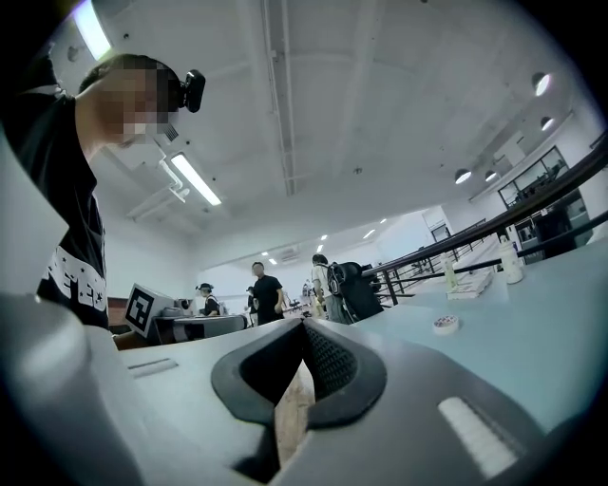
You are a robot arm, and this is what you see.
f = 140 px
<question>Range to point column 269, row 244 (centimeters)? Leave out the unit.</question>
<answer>337.4</answer>
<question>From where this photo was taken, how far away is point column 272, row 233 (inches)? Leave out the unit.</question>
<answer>134.4</answer>
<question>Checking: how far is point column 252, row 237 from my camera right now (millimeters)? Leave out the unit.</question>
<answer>3371</answer>
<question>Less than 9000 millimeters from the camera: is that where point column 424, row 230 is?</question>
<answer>yes</answer>
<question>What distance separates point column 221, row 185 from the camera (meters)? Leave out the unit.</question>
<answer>2.565</answer>
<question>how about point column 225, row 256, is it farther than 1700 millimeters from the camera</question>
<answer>yes</answer>
